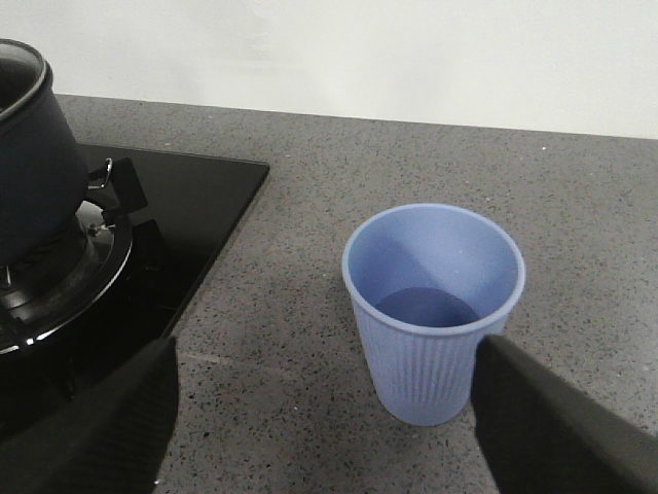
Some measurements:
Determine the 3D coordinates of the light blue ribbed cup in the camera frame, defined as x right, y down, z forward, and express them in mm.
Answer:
(54, 6, 277)
